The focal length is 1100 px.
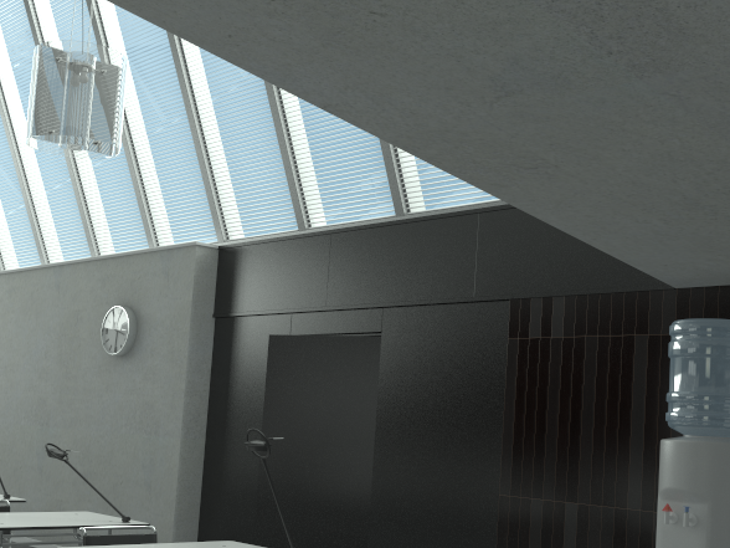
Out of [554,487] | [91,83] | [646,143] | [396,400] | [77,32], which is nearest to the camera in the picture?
[646,143]

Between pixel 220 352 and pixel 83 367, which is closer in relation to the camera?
pixel 220 352

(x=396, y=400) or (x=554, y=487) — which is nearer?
(x=554, y=487)

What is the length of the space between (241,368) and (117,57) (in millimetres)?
4050

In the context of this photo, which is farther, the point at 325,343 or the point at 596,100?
the point at 325,343

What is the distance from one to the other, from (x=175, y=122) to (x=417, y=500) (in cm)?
368

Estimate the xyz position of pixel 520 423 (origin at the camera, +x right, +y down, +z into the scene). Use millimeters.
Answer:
(859, 821, 6017)

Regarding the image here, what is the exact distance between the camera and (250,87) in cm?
790

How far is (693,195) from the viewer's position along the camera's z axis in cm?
415

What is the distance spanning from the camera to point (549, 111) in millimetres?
3646

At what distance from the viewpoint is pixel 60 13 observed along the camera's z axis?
9.50 meters

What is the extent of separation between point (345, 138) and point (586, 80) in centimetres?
395

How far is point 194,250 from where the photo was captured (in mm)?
8377

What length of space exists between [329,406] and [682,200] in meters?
3.47

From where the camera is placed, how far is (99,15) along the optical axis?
907 cm

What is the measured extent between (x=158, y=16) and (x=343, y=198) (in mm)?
3956

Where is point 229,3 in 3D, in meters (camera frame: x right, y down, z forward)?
(-0.40, -0.80, 3.32)

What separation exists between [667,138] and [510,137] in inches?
21.4

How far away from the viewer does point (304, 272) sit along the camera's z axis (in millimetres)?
7645

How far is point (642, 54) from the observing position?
3160 mm

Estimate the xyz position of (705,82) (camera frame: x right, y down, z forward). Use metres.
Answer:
(1.00, -0.56, 3.26)

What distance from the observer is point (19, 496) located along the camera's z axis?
9.98 metres

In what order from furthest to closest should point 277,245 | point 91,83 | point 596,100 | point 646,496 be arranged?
point 277,245 → point 646,496 → point 91,83 → point 596,100
